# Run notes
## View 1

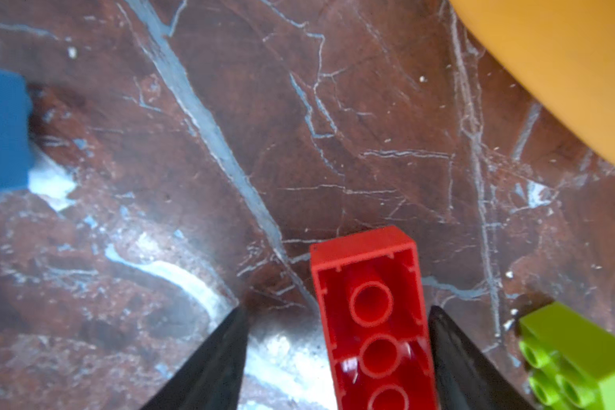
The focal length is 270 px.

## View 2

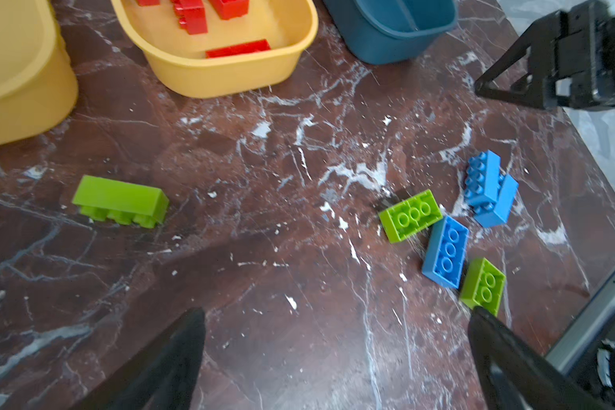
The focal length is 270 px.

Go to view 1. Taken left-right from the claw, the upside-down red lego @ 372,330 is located 0.5 in right.
